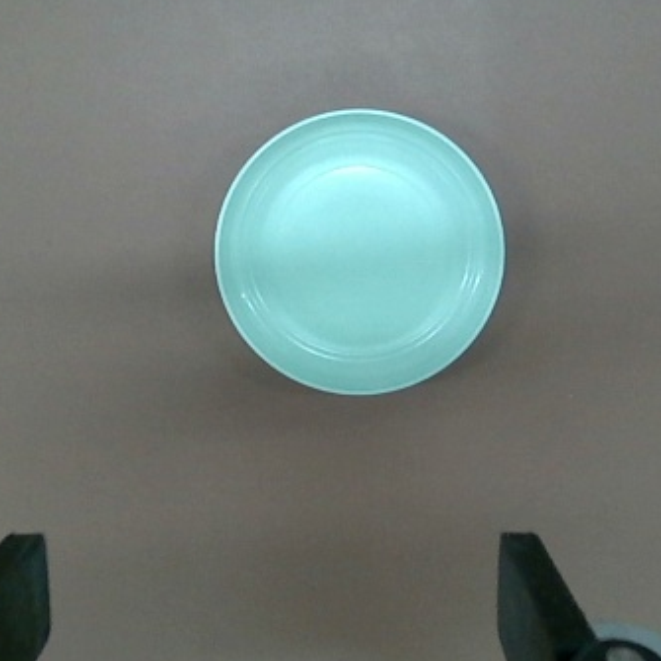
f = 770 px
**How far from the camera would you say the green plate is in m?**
0.541 m

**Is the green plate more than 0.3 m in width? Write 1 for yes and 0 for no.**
0

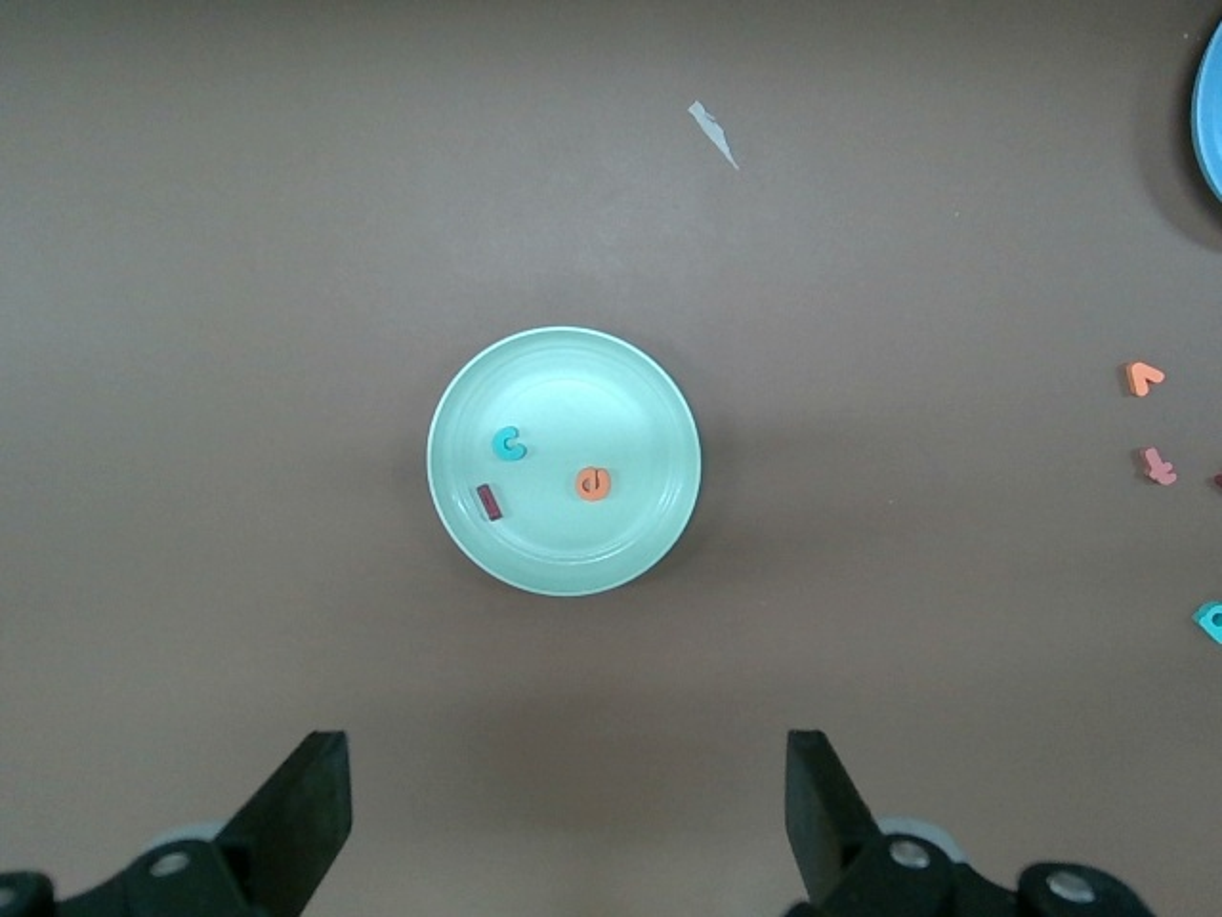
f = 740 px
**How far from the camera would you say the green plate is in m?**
0.547 m

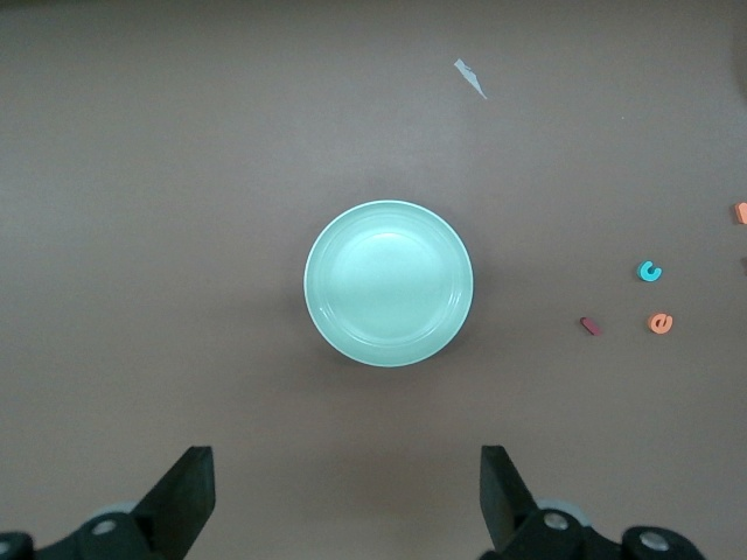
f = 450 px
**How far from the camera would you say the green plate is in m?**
0.547 m

